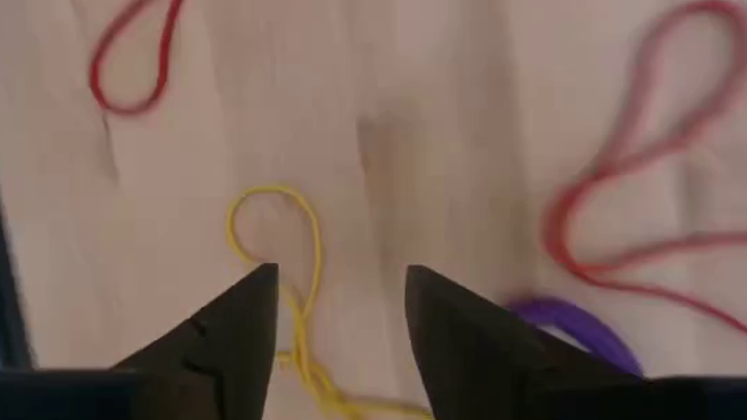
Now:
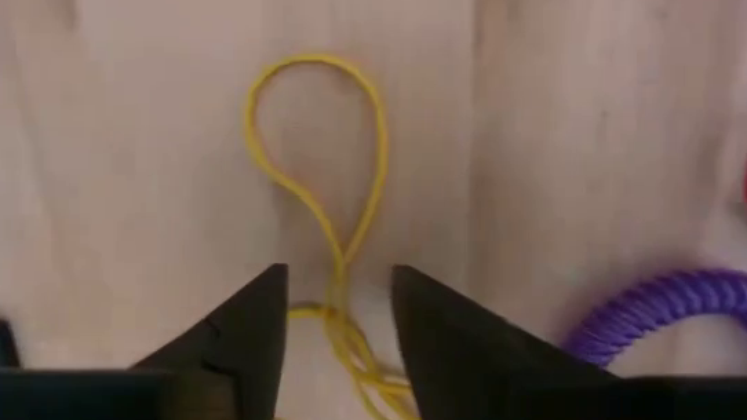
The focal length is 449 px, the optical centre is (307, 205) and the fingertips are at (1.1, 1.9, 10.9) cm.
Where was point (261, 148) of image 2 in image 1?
[237, 243]
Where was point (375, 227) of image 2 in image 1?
[320, 293]
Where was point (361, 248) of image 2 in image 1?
[313, 308]
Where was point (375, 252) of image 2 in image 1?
[322, 310]
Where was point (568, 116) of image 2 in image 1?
[428, 208]
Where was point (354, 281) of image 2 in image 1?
[312, 332]
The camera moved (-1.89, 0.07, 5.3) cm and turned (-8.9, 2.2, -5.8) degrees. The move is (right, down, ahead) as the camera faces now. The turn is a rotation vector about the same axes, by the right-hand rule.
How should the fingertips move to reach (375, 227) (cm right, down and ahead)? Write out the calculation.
Match in image 1: (320, 293)
Lens distortion: small
Without the rotation = (320, 293) rotated by (8.9, -2.2, 5.8) degrees = (297, 222)
Shift in x = 297 − 375 = -78 px
Pixels from centre = 297 − 307 = -10 px
Depth = (focal length × move right − pixels from centre × move ahead) / shift = (449 × (-1.89) − (-10) × 5.3) / (-78) = (-848.61 − (-53)) / (-78) = -795.61 / (-78) = 10.2 cm
Right of the camera = (x − centre x) × depth / focal length = (375 − 307) × 10.2 / 449 = 1.5 cm
Down from the camera = (y − centre y) × depth / focal length = (227 − 205) × 10.2 / 449 = 0.5 cm
From the fingertips = (right, down, depth) − fingertips = (1.5, 0.5, 10.2) − (1.1, 1.9, 10.9) = (0.4, -1.4, -0.7) cm
Between the fingers? maybe
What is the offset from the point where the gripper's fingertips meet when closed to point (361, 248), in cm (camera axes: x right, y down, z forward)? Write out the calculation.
Match in image 1: (313, 308)
Lens distortion: small
Without the rotation = (313, 308) rotated by (8.9, -2.2, 5.8) degrees = (289, 236)
Shift in x = 289 − 361 = -72 px
Pixels from centre = 289 − 307 = -18 px
Depth = (focal length × move right − pixels from centre × move ahead) / shift = (449 × (-1.89) − (-18) × 5.3) / (-72) = (-848.61 − (-95.4)) / (-72) = -753.21 / (-72) = 10.5 cm
Right of the camera = (x − centre x) × depth / focal length = (361 − 307) × 10.5 / 449 = 1.3 cm
Down from the camera = (y − centre y) × depth / focal length = (248 − 205) × 10.5 / 449 = 1.0 cm
From the fingertips = (right, down, depth) − fingertips = (1.3, 1.0, 10.5) − (1.1, 1.9, 10.9) = (0.2, -0.9, -0.4) cm
Between the fingers? yes
